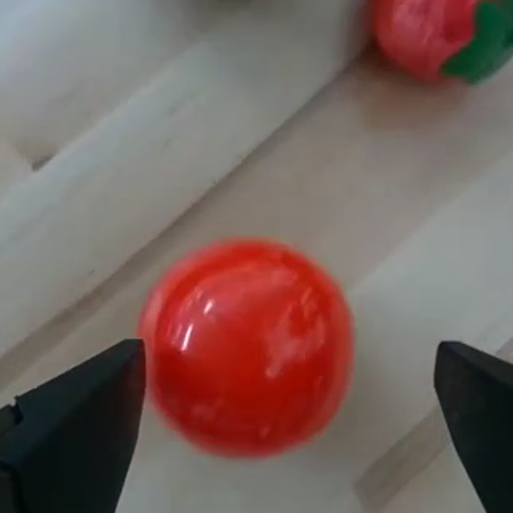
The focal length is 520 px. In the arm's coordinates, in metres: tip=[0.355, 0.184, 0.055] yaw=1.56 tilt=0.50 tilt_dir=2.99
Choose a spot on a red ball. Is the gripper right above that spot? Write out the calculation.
Red ball: pixel (245, 347)
Where the gripper would land: (293, 361)
Gap right in the image ≈ -0.010 m
Gap up in the image ≈ 0.004 m
Image right, in the arm's axes = (cos(yaw), sin(yaw)) = (cos(1.56), sin(1.56)) = (0.011, 1.000)
Image up, in the arm's axes = (-sin(yaw), cos(yaw)) = (-1.000, 0.011)
Move = gap right × image right + gap up × image up = -0.010 × (0.011, 1.000) + 0.004 × (-1.000, 0.011) = (-0.004, -0.010) m
Goal = tip + move = (0.355, 0.184) + (-0.004, -0.010) = (0.351, 0.174) m
Distance to move = √((-0.004)² + (-0.010)²) = 0.011 m
Lined up (within 0.02 m)? 0.011 < 0.02, so yes
